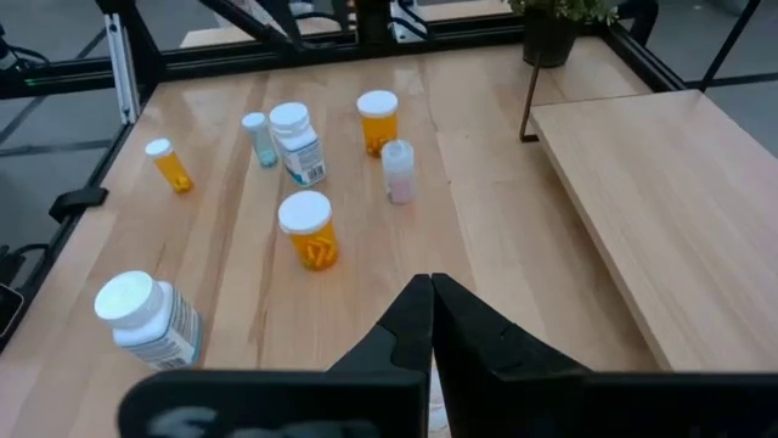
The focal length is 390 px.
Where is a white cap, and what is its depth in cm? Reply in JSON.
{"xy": [306, 208], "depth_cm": 33.8}
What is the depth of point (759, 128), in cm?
165.4
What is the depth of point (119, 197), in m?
0.46
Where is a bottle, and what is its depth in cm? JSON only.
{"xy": [152, 320], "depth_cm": 27.8}
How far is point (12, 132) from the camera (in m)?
2.07
